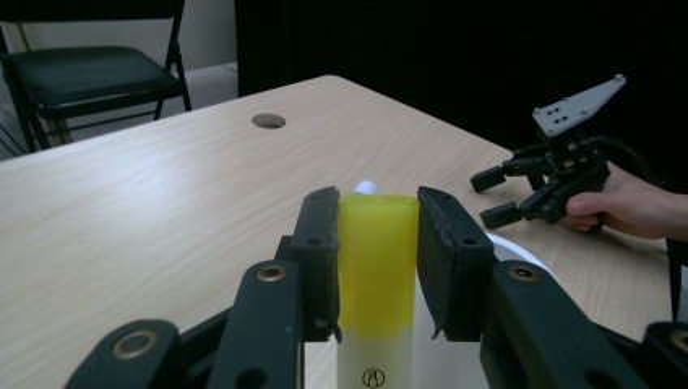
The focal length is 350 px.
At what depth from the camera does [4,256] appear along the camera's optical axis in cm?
27.7

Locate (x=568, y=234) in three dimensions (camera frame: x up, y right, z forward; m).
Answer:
(-0.047, 0.270, 0.421)

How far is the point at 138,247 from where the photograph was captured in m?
0.30

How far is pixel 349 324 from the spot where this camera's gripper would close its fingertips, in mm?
33

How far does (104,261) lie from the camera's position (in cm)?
28.8

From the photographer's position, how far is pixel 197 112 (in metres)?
0.51

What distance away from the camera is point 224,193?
1.239 ft

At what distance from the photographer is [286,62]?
1506mm

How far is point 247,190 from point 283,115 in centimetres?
19.4

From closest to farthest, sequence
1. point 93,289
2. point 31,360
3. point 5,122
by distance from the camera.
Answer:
point 31,360
point 93,289
point 5,122

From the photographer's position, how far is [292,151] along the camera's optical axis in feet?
1.53

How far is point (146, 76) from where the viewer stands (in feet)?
3.62

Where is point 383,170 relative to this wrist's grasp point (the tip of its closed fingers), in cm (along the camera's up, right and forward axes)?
(3.9, 4.2, 35.0)

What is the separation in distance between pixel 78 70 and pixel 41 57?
15.0 cm

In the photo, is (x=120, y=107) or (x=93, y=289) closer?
(x=93, y=289)

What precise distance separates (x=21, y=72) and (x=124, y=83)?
25.9 centimetres

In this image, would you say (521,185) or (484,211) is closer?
(484,211)

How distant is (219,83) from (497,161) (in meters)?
1.61

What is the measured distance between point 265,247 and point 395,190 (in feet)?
0.59

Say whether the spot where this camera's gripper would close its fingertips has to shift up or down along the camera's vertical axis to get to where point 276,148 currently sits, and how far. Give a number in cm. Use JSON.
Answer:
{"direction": "up", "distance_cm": 6.9}

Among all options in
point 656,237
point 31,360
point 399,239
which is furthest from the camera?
point 656,237

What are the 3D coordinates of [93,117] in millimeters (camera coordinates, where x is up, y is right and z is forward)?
(298, -966, 1345)

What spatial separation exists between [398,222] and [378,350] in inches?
1.55

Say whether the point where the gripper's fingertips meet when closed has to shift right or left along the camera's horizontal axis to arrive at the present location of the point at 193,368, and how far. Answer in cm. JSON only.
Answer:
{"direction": "left", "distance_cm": 3.6}

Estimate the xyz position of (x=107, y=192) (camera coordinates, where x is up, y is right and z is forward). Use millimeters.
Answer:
(3, -238, 352)

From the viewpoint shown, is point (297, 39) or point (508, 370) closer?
point (508, 370)

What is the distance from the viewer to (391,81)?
1.21m
